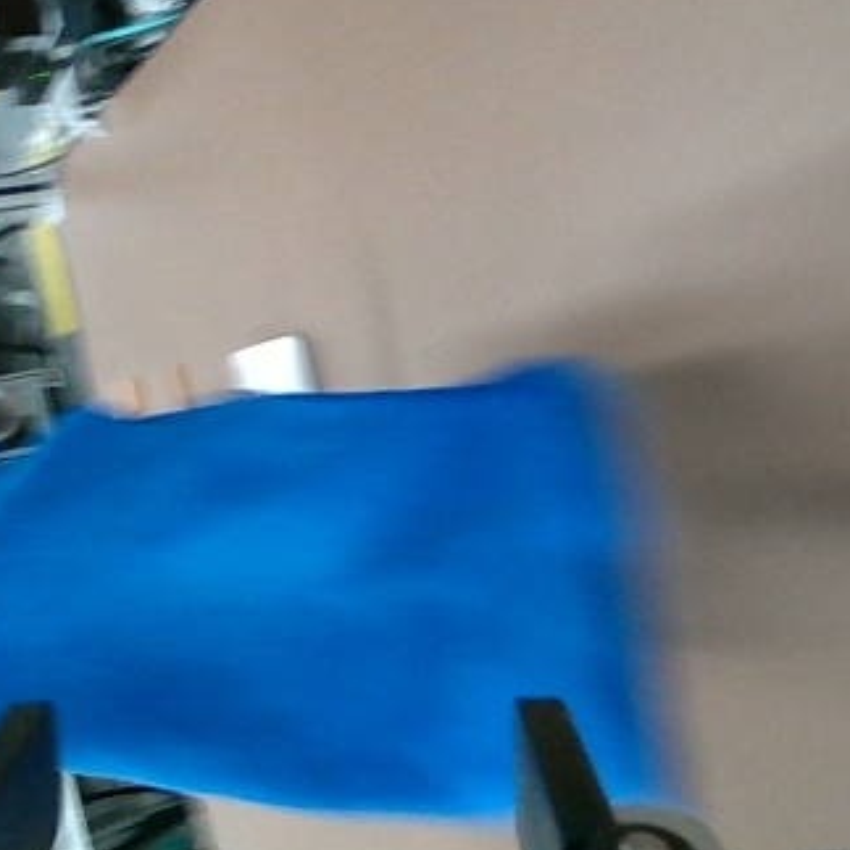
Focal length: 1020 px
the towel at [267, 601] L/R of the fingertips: left
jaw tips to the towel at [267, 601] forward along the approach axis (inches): 4.7
